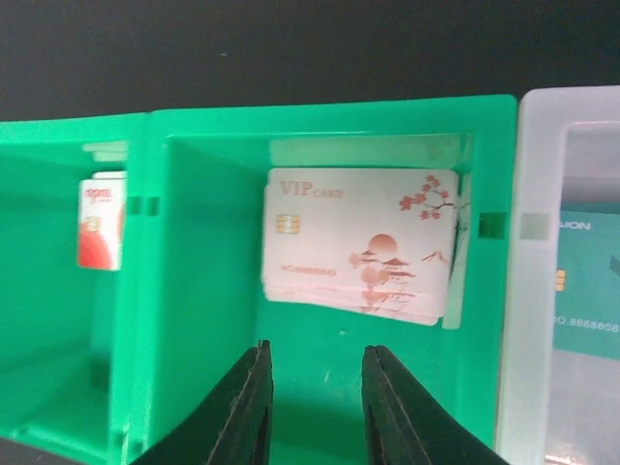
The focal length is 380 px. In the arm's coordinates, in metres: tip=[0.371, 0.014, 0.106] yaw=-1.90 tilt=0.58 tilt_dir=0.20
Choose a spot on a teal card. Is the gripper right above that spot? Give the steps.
Teal card: pixel (586, 329)
Going straight down, the gripper lands at: (373, 312)
Gap right in the picture ≈ 0.081 m
Gap up in the picture ≈ -0.002 m
Picture right, in the arm's axes = (cos(yaw), sin(yaw)) = (cos(-1.90), sin(-1.90)) = (-0.323, -0.946)
Picture up, in the arm's axes = (-sin(yaw), cos(yaw)) = (0.946, -0.323)
Move = gap right × picture right + gap up × picture up = 0.081 × (-0.323, -0.946) + (-0.002) × (0.946, -0.323) = (-0.028, -0.076) m
Target = tip + move = (0.371, 0.014) + (-0.028, -0.076) = (0.343, -0.062) m
Distance to move = √((-0.028)² + (-0.076)²) = 0.081 m
Lined up (within 0.02 m)? 0.081 ≥ 0.02, so no
